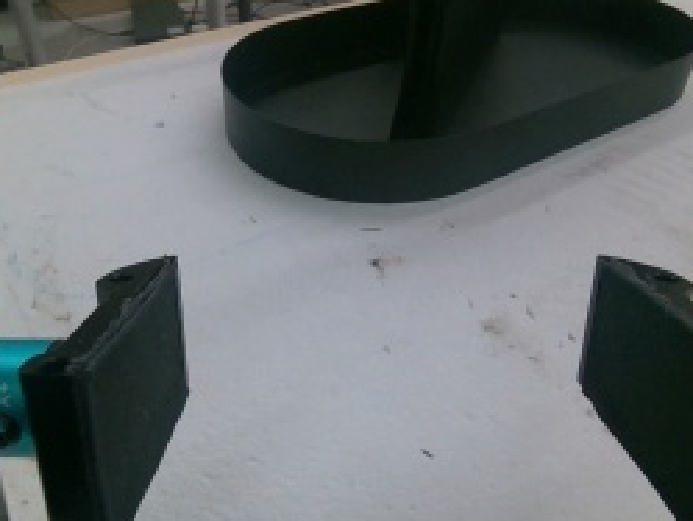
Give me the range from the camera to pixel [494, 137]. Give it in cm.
26.5 cm.
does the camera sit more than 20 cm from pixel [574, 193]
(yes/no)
Yes.
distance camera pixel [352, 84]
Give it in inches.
14.0 in.
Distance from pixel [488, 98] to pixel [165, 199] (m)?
0.192 m.
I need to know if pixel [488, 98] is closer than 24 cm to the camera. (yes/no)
No.
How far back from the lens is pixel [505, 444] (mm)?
173 mm.
